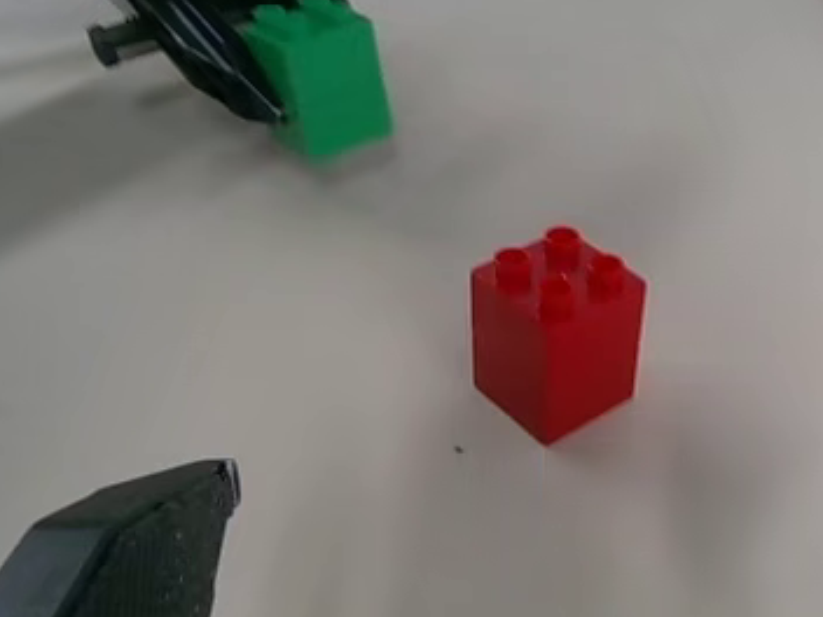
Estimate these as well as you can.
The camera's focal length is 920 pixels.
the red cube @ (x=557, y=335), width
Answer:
around 4.4 centimetres
